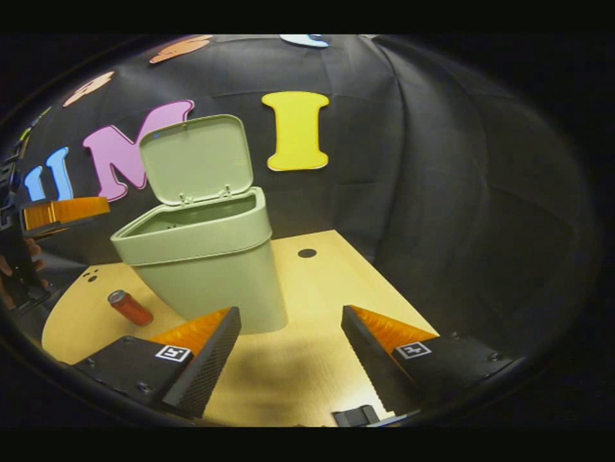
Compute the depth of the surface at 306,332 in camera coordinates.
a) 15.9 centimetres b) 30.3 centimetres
b

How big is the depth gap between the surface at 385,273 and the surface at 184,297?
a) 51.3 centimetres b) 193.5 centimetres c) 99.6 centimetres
a

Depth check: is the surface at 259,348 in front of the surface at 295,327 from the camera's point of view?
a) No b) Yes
b

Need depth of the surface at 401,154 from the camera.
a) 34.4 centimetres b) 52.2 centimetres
b

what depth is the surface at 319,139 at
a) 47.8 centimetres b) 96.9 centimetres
a

